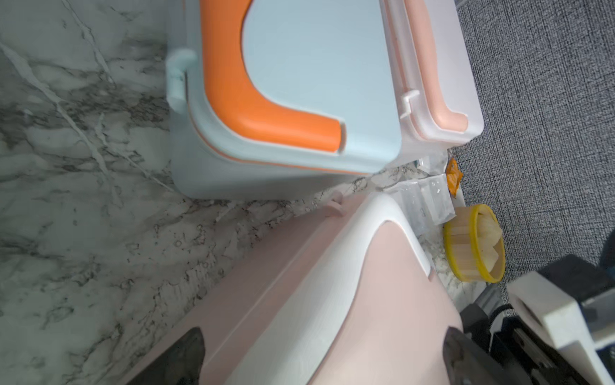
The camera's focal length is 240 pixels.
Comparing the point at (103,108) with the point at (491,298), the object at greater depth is the point at (491,298).
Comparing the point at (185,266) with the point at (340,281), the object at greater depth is the point at (185,266).
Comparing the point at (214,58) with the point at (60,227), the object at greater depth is the point at (60,227).
